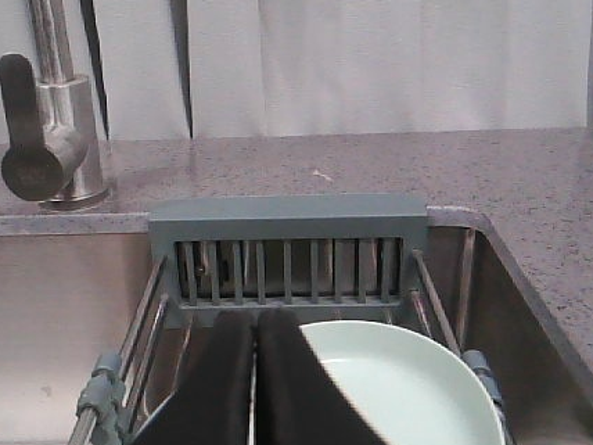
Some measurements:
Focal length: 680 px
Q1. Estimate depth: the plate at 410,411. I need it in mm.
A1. roughly 338 millimetres

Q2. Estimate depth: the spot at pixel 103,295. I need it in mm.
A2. roughly 505 millimetres

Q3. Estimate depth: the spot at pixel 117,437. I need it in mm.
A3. roughly 327 millimetres

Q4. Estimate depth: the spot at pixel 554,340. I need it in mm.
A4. roughly 351 millimetres

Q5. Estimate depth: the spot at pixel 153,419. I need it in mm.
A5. roughly 83 millimetres

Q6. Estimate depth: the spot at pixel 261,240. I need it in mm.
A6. roughly 478 millimetres

